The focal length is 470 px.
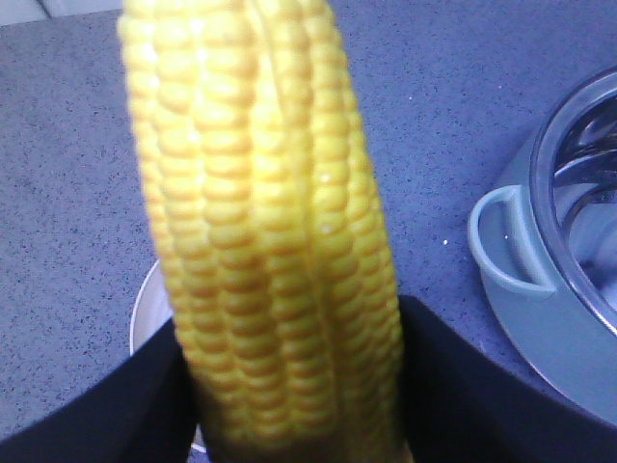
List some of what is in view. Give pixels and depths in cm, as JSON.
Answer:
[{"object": "cob", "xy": [270, 223], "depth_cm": 7.9}, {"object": "pot", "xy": [564, 300], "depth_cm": 28.5}, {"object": "plate", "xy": [146, 309], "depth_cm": 39.8}]

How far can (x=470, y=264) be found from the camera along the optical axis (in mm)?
410

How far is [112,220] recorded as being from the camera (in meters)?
0.46

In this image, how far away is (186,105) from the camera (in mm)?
74

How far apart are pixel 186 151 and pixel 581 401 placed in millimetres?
369

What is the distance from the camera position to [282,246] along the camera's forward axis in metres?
0.08

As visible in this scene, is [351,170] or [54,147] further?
[54,147]

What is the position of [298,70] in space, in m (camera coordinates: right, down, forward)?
(0.001, -0.023, 0.078)

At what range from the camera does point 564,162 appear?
35.4cm

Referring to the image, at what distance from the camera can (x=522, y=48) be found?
511 mm

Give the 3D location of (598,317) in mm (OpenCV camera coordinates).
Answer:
(168, 57, 266)

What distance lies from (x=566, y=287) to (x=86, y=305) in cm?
37.2

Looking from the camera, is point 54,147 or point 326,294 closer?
point 326,294

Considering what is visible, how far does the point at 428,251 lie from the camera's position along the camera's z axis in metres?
0.42

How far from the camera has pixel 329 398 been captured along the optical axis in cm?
8.9

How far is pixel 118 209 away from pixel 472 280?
0.33 metres

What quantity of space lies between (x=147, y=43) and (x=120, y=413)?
0.183ft
